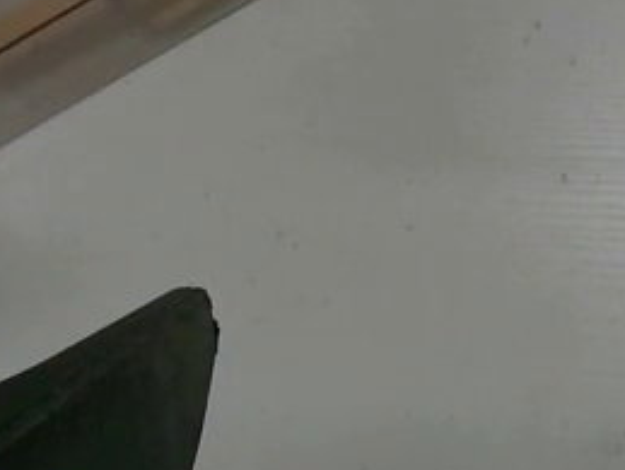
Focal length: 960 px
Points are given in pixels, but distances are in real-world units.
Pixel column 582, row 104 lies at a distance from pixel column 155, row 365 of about 250 millimetres.
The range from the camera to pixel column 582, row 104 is 340 millimetres.
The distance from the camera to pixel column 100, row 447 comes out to 112 millimetres.
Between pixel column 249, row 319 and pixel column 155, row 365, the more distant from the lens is pixel column 249, row 319.
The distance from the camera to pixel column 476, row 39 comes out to 356 millimetres.
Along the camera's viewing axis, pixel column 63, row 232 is 405 millimetres out.
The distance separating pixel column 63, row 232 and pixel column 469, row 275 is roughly 166 millimetres.
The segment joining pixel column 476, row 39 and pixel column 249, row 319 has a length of 137 millimetres.
